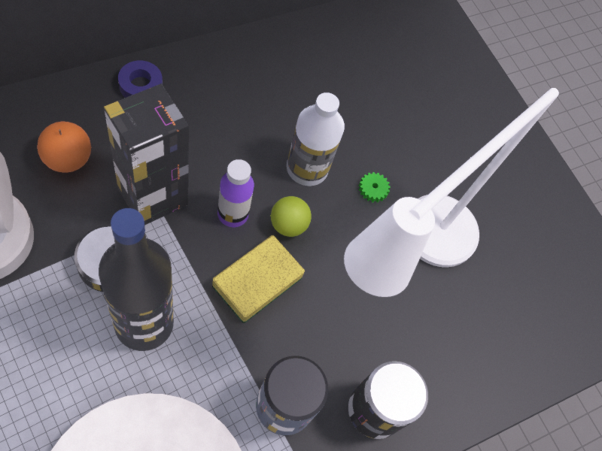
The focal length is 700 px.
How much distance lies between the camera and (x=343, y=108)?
111.3 cm

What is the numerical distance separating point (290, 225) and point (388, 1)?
1.651ft

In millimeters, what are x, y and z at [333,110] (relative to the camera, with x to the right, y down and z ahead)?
(42, -148, 904)

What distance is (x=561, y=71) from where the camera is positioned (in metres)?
2.149

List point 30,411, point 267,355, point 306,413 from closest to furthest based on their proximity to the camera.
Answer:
point 306,413 < point 30,411 < point 267,355

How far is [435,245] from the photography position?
1.011 meters

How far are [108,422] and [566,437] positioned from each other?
120.6 centimetres

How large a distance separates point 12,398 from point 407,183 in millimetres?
620

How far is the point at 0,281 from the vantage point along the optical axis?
91.3 cm

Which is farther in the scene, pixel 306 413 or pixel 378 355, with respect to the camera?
pixel 378 355

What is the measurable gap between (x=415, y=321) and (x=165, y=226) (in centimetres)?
37.0

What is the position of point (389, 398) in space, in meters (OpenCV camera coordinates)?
(0.102, 0.199, 0.811)

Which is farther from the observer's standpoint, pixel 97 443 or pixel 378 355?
pixel 378 355

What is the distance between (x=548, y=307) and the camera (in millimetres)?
1016

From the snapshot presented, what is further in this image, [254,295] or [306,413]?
[254,295]

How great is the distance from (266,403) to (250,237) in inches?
10.58

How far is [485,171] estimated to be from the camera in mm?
919

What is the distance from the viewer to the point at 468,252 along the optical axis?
3.327 ft

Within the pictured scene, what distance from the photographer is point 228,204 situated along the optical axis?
0.936 m

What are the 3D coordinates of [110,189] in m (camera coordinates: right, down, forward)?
(-0.268, -0.050, 0.992)

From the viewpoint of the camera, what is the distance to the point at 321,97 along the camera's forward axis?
91.0 centimetres

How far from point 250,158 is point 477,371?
444 millimetres

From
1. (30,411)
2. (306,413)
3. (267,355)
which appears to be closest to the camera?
(306,413)
